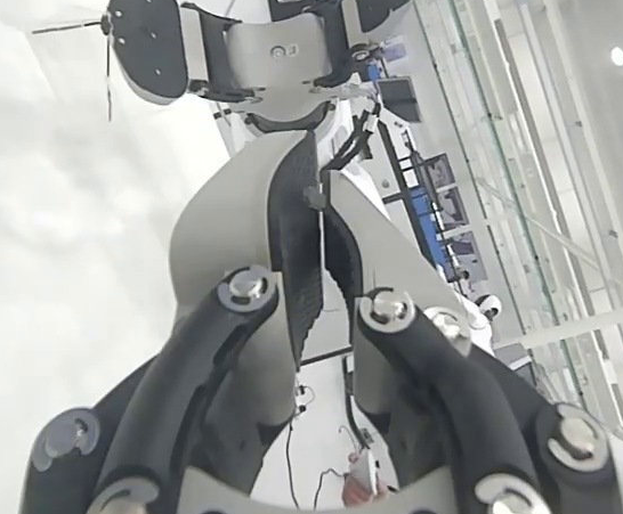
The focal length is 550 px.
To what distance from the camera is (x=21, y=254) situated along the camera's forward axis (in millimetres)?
313

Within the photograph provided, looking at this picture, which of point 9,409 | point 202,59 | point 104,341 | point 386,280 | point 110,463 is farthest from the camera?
point 104,341

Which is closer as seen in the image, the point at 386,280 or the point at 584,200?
the point at 386,280

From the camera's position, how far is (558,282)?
4891mm

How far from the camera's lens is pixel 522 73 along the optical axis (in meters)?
4.351

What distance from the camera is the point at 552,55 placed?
405.1cm

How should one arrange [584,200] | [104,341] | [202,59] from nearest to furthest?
[202,59] → [104,341] → [584,200]

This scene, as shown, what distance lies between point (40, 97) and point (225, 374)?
1.184 ft

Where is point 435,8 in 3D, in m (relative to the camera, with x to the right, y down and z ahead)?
(1.129, -2.244, 4.358)

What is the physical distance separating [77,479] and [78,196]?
34.4cm

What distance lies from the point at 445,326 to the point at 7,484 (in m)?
0.262

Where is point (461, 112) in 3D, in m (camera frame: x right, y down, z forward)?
(1.416, -1.359, 4.671)

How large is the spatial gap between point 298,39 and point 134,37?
3.45 inches

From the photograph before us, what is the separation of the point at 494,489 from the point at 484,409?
1.2 centimetres

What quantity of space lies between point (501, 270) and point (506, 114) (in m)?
1.504

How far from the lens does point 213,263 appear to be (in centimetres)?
10.7

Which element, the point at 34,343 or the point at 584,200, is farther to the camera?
the point at 584,200

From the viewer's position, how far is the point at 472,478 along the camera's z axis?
0.069m

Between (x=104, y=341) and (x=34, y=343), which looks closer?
(x=34, y=343)

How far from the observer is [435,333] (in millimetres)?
88

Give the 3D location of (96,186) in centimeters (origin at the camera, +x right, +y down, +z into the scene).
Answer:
(-16.9, -5.6, 40.4)

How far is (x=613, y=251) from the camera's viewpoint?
4.391 meters

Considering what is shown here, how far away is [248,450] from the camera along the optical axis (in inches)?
3.76
